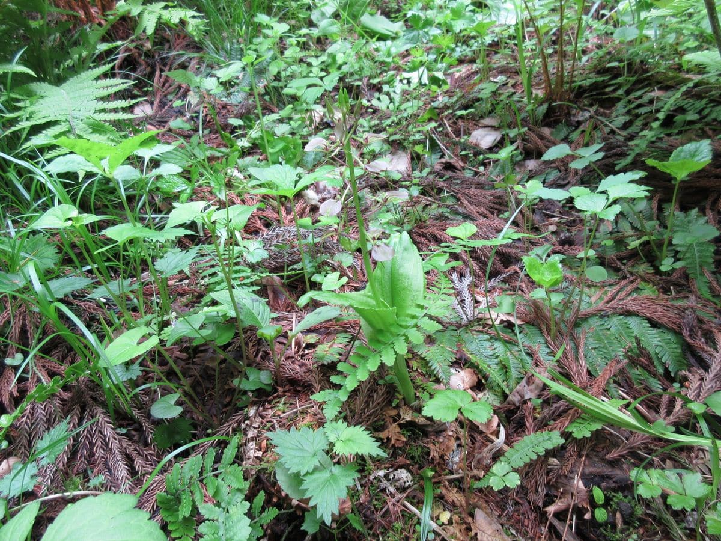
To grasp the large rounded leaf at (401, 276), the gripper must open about 6.2 cm.
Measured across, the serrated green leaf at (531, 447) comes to 2.6 cm.
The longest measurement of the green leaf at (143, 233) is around 10.1 cm.
